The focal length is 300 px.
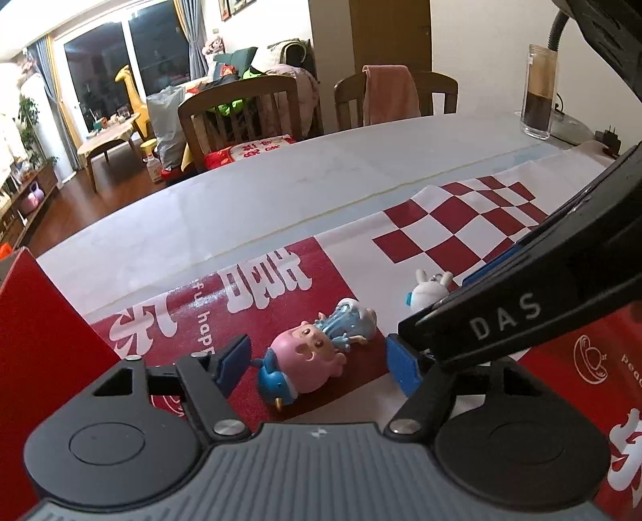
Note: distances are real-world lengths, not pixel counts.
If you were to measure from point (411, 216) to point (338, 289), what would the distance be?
0.332 feet

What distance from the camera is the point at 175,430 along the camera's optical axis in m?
0.052

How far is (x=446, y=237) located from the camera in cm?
22.2

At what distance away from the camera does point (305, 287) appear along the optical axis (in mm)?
203

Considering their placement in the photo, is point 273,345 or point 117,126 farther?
point 117,126

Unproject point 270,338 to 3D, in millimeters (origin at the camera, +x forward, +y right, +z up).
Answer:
(177, -28, -43)

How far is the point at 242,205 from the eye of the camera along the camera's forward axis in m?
0.294

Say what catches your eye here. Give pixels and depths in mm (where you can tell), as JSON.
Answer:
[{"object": "printed mat", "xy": [462, 229], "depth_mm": 221}, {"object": "pink-headed doll", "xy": [309, 353], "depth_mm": 135}, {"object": "tall glass", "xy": [540, 104]}]

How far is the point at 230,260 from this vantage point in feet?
0.770

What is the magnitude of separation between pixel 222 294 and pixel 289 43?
185.6 centimetres

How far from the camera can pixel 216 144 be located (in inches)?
58.37

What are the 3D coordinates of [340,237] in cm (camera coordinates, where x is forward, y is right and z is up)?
(23.8, 1.9, 2.3)

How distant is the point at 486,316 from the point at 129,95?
4649 mm

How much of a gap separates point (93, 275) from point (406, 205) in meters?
0.313

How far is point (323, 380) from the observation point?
13.7cm

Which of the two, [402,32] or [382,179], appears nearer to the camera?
[382,179]

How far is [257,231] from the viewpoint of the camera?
10.17 inches

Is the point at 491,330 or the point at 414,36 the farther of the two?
the point at 414,36
